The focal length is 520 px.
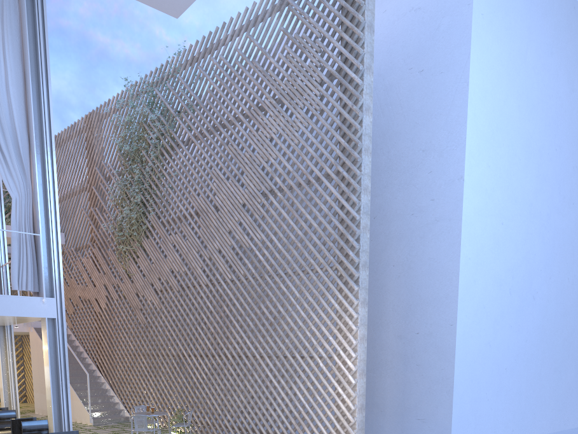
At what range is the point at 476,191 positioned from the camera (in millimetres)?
5202

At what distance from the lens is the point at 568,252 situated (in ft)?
20.9

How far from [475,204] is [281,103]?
6.69ft

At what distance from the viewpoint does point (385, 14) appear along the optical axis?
20.4 ft

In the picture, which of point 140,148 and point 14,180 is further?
point 140,148

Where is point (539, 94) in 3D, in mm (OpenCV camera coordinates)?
(2511, -1126, 6116)

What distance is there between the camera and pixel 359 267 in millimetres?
4601

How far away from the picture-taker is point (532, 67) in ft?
19.9

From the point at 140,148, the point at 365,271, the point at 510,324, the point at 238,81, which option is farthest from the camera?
the point at 140,148

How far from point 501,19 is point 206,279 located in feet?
11.8

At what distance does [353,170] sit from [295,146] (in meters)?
0.73

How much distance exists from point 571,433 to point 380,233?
11.0 feet

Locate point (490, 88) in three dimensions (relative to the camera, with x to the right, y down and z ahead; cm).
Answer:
(181, -105, 550)

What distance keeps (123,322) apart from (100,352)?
2.65ft

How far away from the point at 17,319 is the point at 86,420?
233 centimetres

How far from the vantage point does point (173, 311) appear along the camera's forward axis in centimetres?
636

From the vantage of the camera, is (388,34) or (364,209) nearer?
(364,209)

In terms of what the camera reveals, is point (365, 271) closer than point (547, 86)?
Yes

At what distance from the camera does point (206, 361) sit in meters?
5.70

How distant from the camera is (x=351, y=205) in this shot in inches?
188

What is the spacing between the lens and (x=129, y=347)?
6897 millimetres

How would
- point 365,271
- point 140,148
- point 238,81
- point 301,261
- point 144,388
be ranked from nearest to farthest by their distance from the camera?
point 365,271
point 301,261
point 238,81
point 144,388
point 140,148

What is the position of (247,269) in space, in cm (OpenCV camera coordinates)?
(-42, 50, 554)
